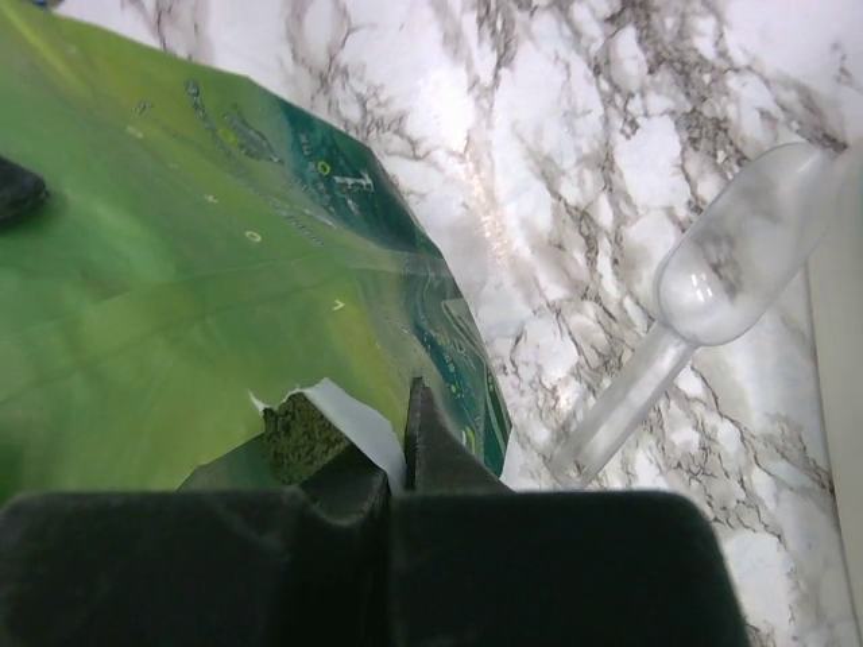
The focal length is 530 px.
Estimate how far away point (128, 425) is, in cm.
7.9
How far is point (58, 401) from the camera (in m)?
0.07
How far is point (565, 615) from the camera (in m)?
0.03
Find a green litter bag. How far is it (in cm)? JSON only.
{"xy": [223, 259], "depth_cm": 10.7}
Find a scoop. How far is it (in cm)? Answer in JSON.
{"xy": [750, 241], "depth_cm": 32.0}
